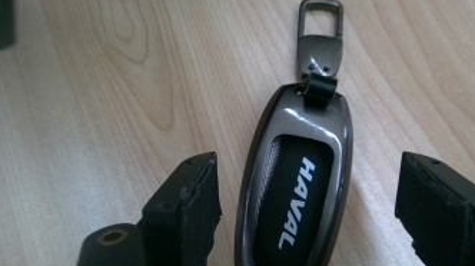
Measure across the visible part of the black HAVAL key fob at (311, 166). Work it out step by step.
Real size: about 4.0 cm
Endpoints: (249, 156), (350, 173)
Apparent size = sqrt((350 - 249)^2 + (173 - 156)^2) = 102 px
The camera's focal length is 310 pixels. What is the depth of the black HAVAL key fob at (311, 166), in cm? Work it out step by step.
Depth = focal length * real size / apparent size = 310 * 4.0 / 102 = 12.2 cm
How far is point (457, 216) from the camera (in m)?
0.07
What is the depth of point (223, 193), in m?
0.14
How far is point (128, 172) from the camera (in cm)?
13.9
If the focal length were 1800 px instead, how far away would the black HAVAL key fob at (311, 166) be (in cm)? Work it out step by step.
Depth = focal length * real size / apparent size = 1800 * 4.0 / 102 = 70.6 cm
